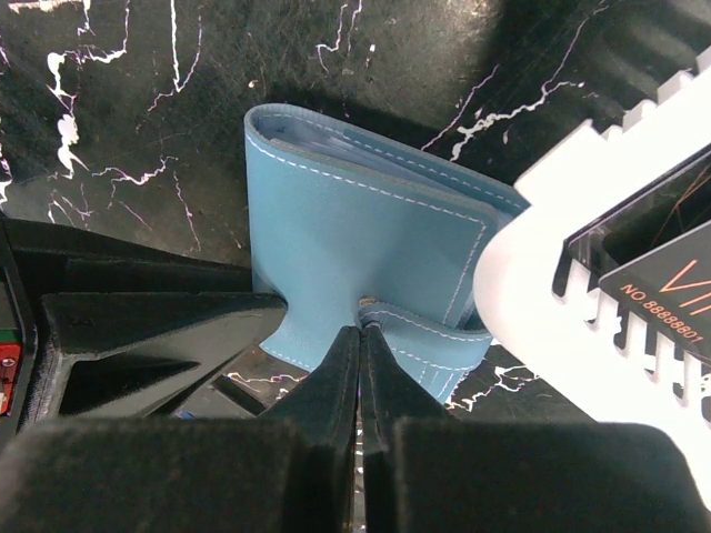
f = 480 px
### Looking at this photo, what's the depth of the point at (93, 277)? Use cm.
14.2 cm

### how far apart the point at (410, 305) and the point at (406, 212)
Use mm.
35 mm

